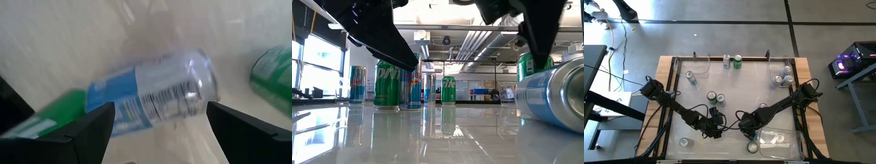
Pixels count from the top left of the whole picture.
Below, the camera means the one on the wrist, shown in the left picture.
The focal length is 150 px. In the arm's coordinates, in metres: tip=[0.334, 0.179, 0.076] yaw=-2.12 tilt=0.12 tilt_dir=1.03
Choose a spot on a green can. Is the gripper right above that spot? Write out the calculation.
Green can: at (273, 82)
Where the gripper would land: (164, 75)
Error right in the picture: about 0.095 m
Error up in the picture: about 0.011 m, ignoring height (the point only appears below the landing spot because of the viewpoint)
Picture right, in the arm's axes = (cos(yaw), sin(yaw)) = (cos(-2.12), sin(-2.12)) = (-0.522, -0.853)
Picture up, in the arm's axes = (-sin(yaw), cos(yaw)) = (0.853, -0.522)
Move = error right * picture right + error up * picture up = 0.095 * (-0.522, -0.853) + 0.011 * (0.853, -0.522) = (-0.040, -0.087) m
Target = tip + move = (0.334, 0.179) + (-0.040, -0.087) = (0.294, 0.092) m
Distance to move = sqrt((-0.040)^2 + (-0.087)^2) = 0.096 m
Lined up (within 0.02 m)? 0.096 >= 0.02, so no
